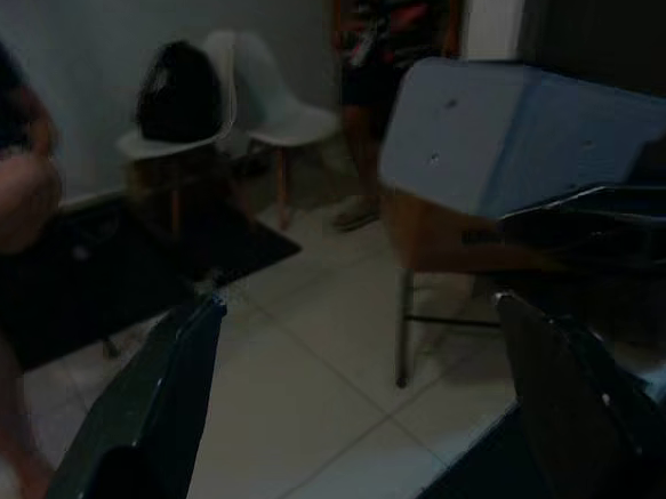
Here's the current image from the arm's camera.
So which is further, point (17, 228) or point (122, 405)? Point (17, 228).
Is point (433, 167) nearer to the camera than point (379, 385), or the other way round? Point (433, 167).
What is the distance between the camera and point (392, 428)? 105.4 cm.
Find the depth of point (0, 349). 83.8 cm.
Checking: how far is point (585, 260) from my camera right now? 14.8 cm.
